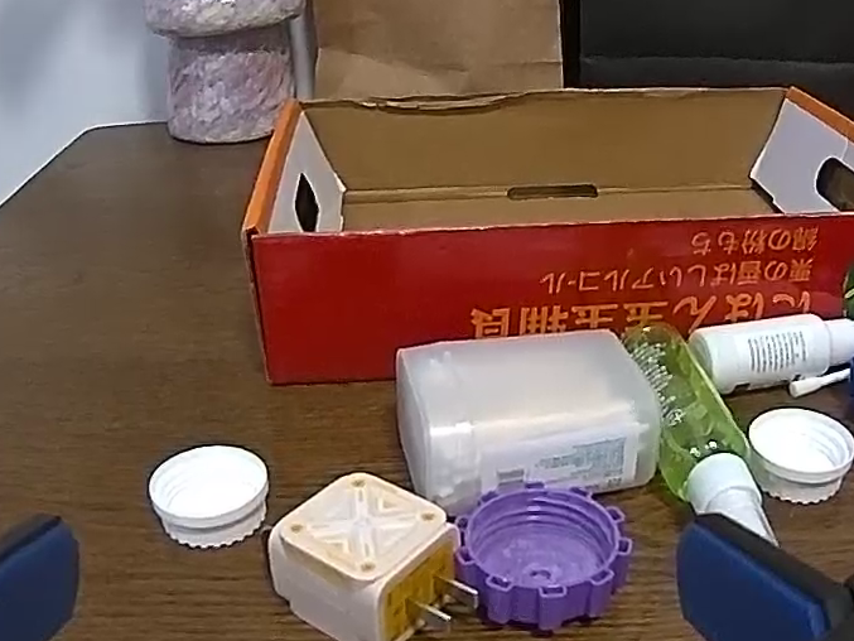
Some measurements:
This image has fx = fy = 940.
1. Pulling a blind down over this picture from the top, which disappears first: the purple cap near <545, 555> or the white bottle near <804, 345>?
a. the purple cap
b. the white bottle
b.
2. From the camera's perspective, is 'to the right of the white bottle near <804, 345>' a wrong description of where the purple cap near <545, 555> is?
a. no
b. yes
b.
3. If someone named the wrong side of the purple cap near <545, 555> for the white bottle near <804, 345> from the camera's view, which side would the error say: left or right?
a. left
b. right
a.
